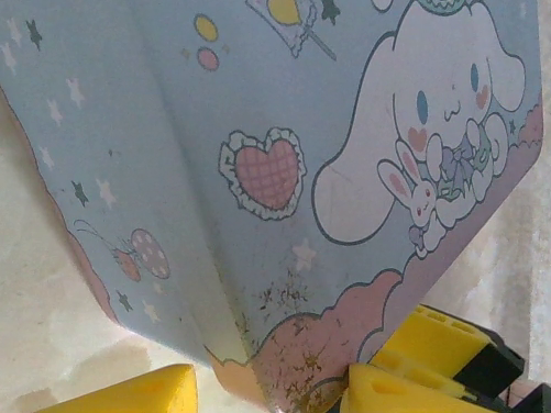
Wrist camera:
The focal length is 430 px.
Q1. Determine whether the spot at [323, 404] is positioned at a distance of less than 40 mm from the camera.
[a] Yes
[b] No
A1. [b]

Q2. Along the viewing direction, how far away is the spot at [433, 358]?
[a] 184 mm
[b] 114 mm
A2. [a]

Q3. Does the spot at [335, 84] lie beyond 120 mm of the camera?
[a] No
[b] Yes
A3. [a]

